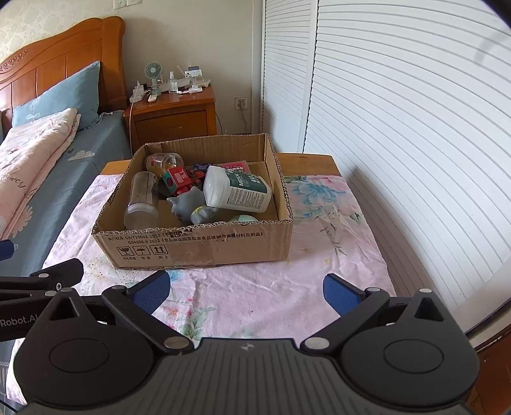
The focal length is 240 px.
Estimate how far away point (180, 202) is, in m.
0.321
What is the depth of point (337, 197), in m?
0.410
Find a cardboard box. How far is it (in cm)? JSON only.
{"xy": [172, 245], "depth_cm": 27.5}
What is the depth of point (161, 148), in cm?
43.4
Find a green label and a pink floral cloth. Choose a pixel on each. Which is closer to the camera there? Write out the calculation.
Green label: at (243, 180), depth ≈ 31.7 cm
Pink floral cloth: at (263, 298), depth ≈ 28.0 cm
Comparison: 28.0 < 31.7
Answer: pink floral cloth
